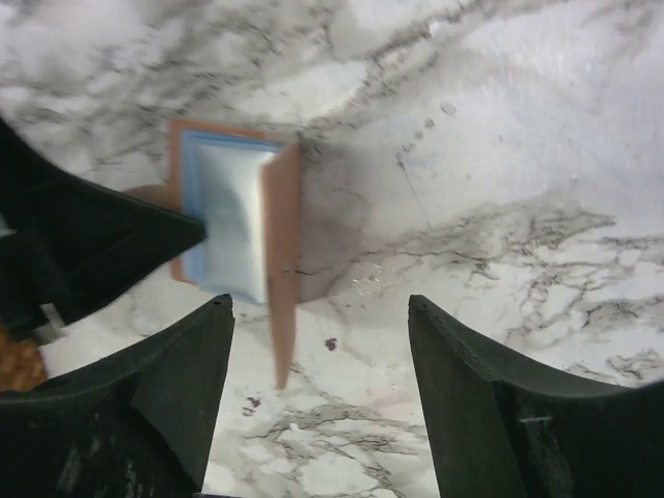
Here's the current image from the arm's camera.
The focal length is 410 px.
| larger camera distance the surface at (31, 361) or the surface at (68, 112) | The surface at (31, 361) |
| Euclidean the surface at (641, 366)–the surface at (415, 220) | 14.9 cm |
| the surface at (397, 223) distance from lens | 22.7 cm |
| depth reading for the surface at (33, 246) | 16.4 cm |
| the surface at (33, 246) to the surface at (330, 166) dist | 14.3 cm |
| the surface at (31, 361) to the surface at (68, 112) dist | 19.9 cm |
